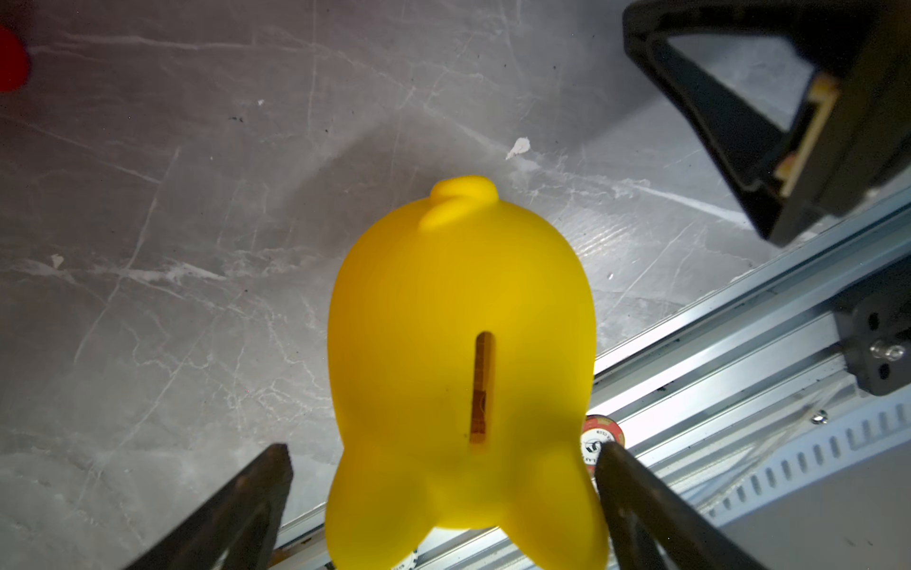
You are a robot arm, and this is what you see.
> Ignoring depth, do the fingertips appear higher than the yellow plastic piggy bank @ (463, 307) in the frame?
No.
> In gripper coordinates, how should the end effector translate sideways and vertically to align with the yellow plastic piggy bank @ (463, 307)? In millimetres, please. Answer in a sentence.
The gripper should go 5 mm right and 43 mm up.
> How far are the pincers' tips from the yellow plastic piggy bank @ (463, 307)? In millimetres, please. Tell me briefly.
Close to 45 mm.
